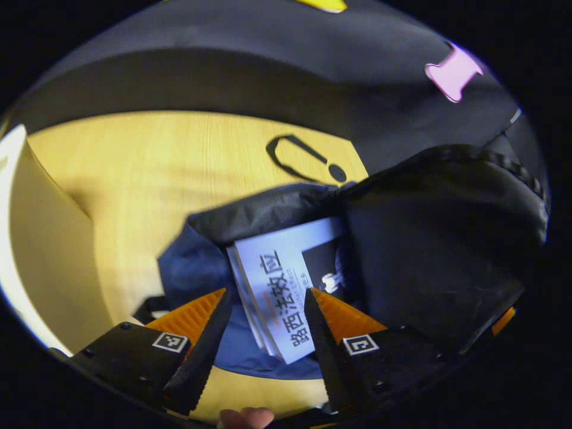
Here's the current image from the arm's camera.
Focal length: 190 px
What distance separates the light wooden counter seen at column 162, row 161 from the camera (cm)? Return JSON.
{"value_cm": 24.8}
What distance separates the dark blue fabric schoolbag seen at column 192, row 268 from the camera (cm)? Return JSON.
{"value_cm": 18.6}
What distance separates the spot at column 425, row 282 from the camera (cm)? Return JSON.
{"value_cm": 14.2}
What distance separates the spot at column 206, row 98 from the camera (cm)? Return JSON.
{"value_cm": 27.7}
What distance separates the spot at column 304, row 177 from the camera (cm)? Return JSON.
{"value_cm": 38.6}
